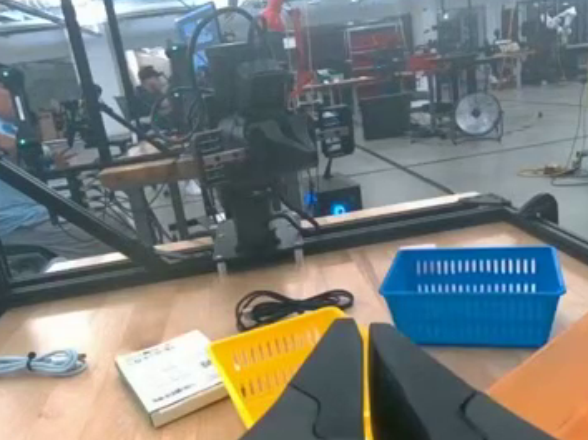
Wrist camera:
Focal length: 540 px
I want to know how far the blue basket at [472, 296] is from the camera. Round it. 0.45 m
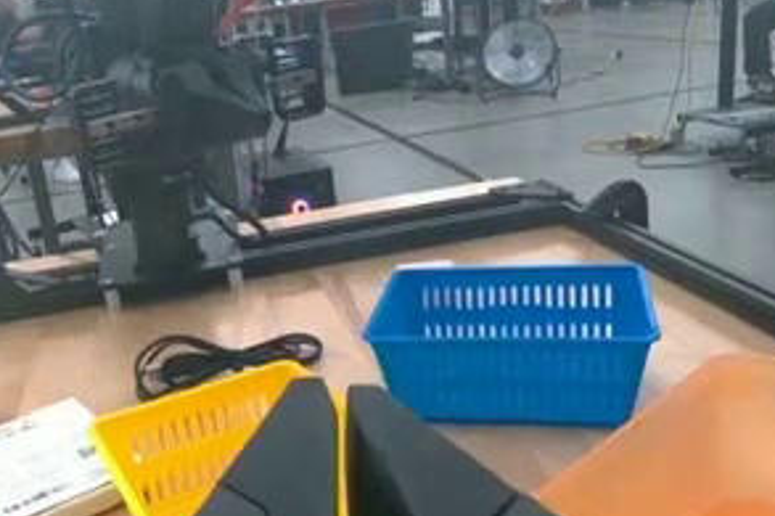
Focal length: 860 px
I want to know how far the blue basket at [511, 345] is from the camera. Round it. 0.45 m
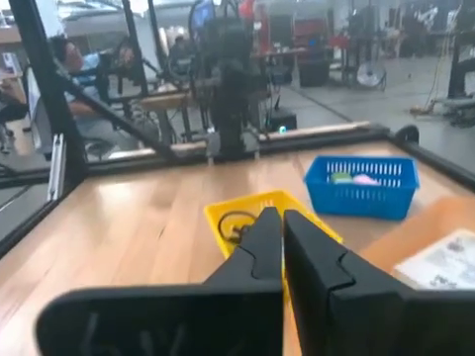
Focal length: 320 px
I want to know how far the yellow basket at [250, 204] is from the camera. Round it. 0.43 m
